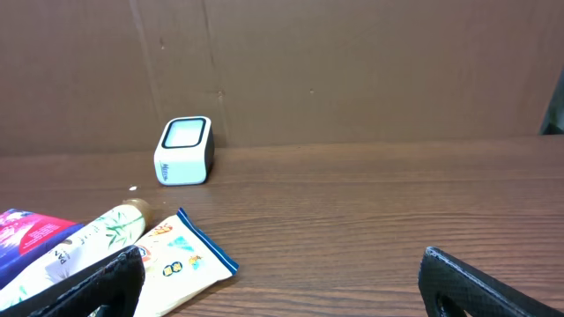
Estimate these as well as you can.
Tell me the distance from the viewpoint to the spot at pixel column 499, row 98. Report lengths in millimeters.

576 millimeters

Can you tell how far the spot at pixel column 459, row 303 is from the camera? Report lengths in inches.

3.0 inches

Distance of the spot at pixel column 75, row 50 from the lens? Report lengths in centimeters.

58.6 centimeters

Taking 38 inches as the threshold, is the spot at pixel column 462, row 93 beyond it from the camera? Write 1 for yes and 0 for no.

0

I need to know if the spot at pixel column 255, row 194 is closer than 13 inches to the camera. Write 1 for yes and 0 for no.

0

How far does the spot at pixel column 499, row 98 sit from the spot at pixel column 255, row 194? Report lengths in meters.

0.530 meters

